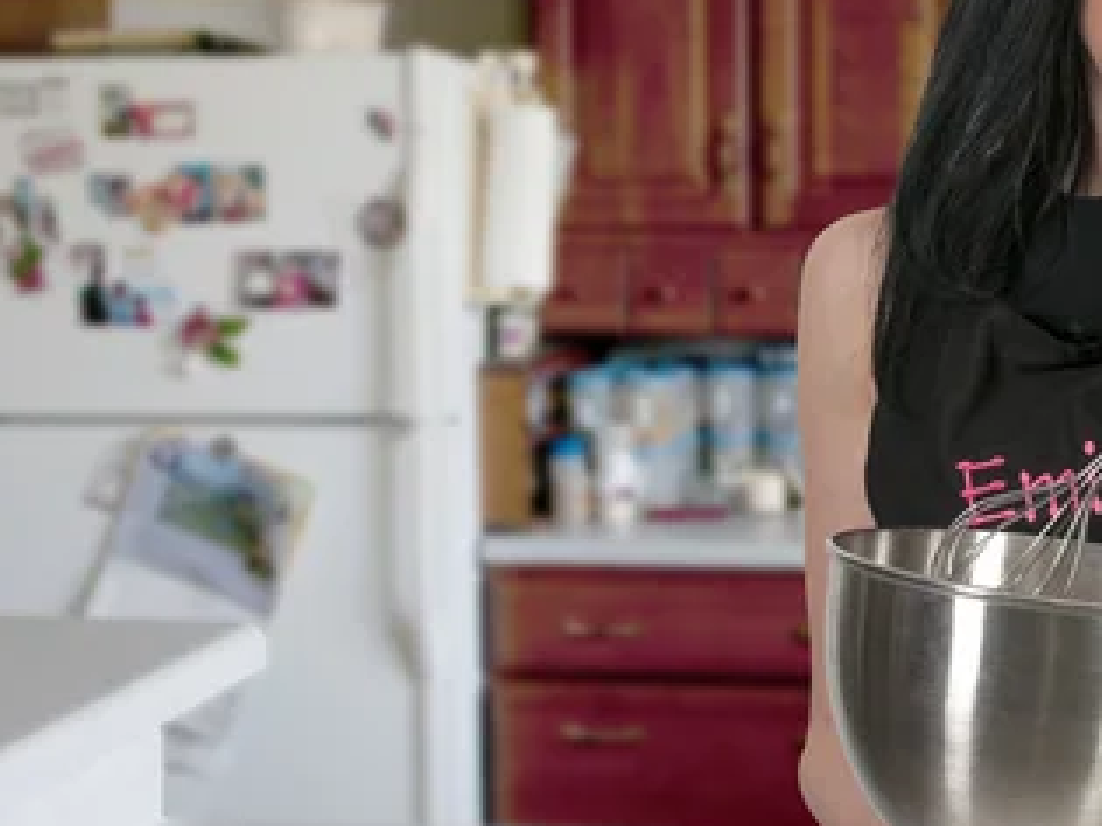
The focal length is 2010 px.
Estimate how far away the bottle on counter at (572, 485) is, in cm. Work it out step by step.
Edges: (568, 429), (570, 528)
Real size ≈ 14.5 cm
Size in pixels = sqrt((570 - 568)^2 + (528 - 429)^2) = 99 px
Distance from the camera = focal length * real size / size in pixels = 2010 * 14.5 / 99 = 294.4 cm
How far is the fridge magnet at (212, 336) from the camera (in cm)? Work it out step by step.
Edges: (174, 333), (239, 349)
Real size ≈ 9.2 cm
Size in pixels = sqrt((239 - 174)^2 + (349 - 333)^2) = 67 px
Distance from the camera = focal length * real size / size in pixels = 2010 * 9.2 / 67 = 276.0 cm
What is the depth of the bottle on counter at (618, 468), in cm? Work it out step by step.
Edges: (616, 420), (620, 530)
Real size ≈ 16.2 cm
Size in pixels = sqrt((620 - 616)^2 + (530 - 420)^2) = 110 px
Distance from the camera = focal length * real size / size in pixels = 2010 * 16.2 / 110 = 296.0 cm
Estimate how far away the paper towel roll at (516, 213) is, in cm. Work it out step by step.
Edges: (529, 100), (517, 301)
Real size ≈ 28.6 cm
Size in pixels = sqrt((529 - 517)^2 + (301 - 100)^2) = 201 px
Distance from the camera = focal length * real size / size in pixels = 2010 * 28.6 / 201 = 286.0 cm
